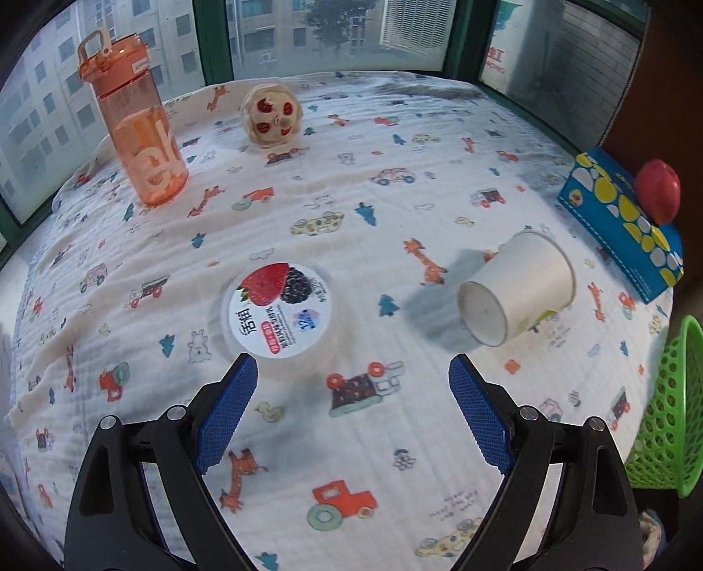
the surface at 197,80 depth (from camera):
334 millimeters
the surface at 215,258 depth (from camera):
221 millimeters
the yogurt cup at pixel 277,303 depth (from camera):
184 millimeters
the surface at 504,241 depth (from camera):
250 millimeters
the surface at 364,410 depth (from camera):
164 millimeters
